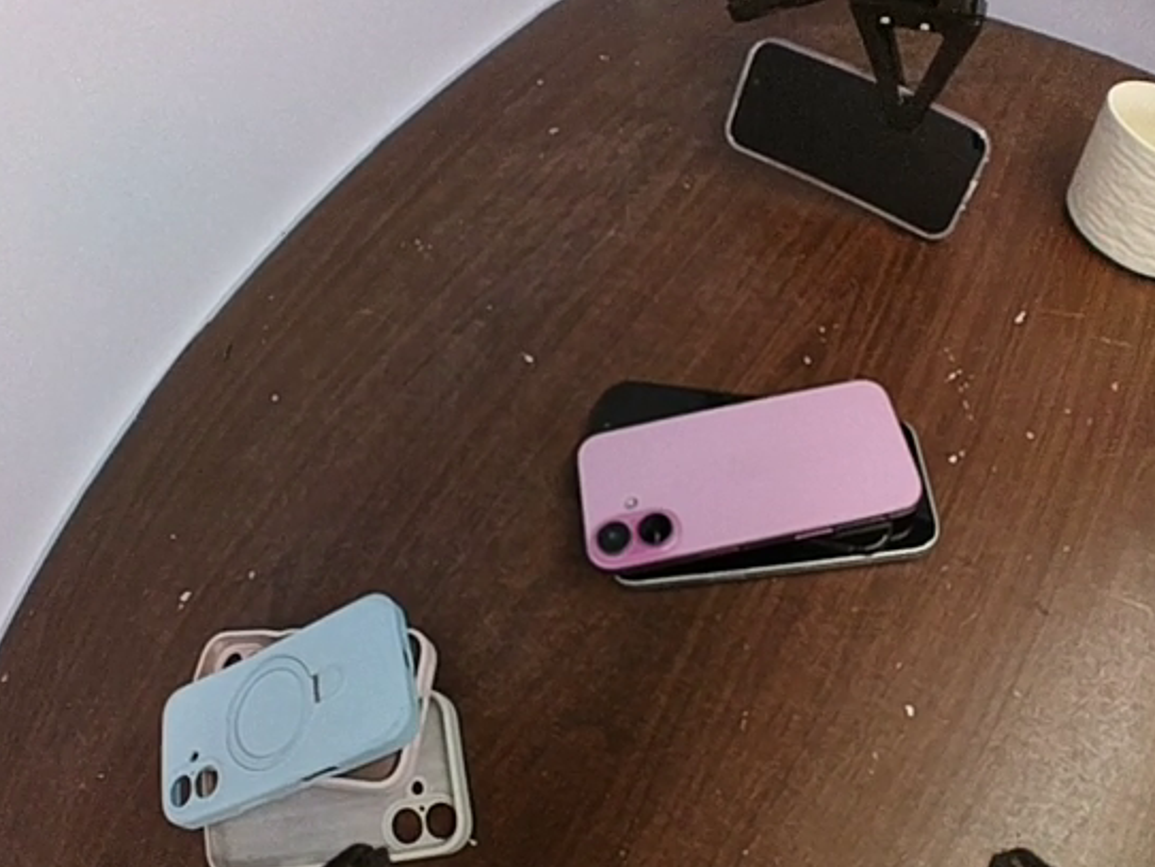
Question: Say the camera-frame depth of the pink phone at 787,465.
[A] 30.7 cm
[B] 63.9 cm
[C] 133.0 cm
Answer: [A]

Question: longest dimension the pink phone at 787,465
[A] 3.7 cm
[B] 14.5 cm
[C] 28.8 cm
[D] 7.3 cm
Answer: [B]

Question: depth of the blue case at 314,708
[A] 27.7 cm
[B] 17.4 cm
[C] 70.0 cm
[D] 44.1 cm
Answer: [A]

